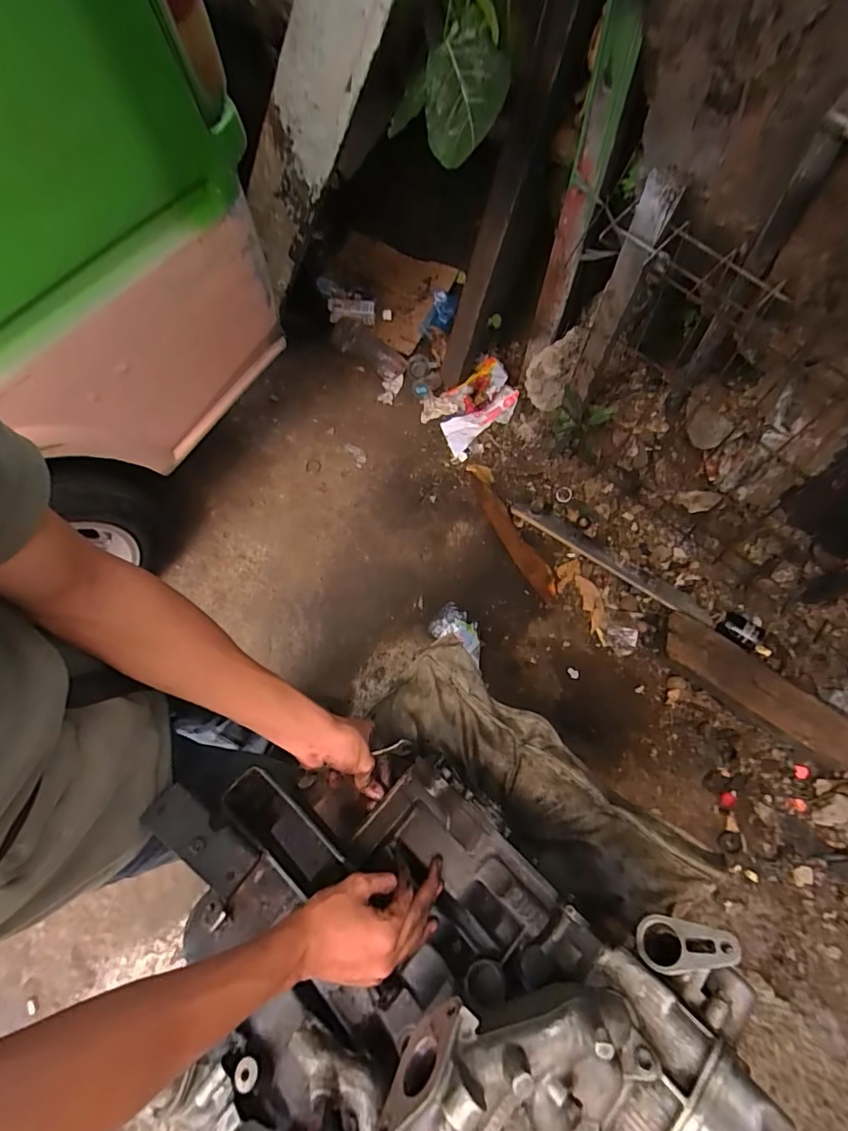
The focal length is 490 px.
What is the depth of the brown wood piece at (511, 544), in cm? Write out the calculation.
Edges: (467, 470), (556, 592)
Physical span ~ 41.5 cm
Span in pixels = sqrt((556 - 467)**2 + (592 - 470)**2) = 151 px
Distance = focal length * physical span / span in pixels = 490 * 41.5 / 151 = 134.7 cm
